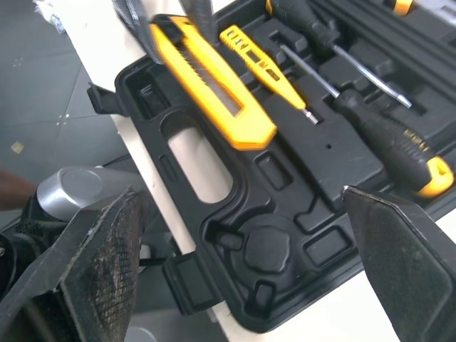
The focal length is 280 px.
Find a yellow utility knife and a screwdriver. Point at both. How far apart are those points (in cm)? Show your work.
Yellow utility knife: at (203, 73), depth ≈ 16.6 cm
Screwdriver: at (296, 14), depth ≈ 22.6 cm
Difference across the image ≈ 9.9 cm
Depth difference = 22.6 - 16.6 = 6.0 cm
Distance = √(difference across the image² + depth difference²) = √(9.9² + 6.0²) = 11.6 cm
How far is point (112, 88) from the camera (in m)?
0.27
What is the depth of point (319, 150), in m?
0.18
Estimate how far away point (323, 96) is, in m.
0.20
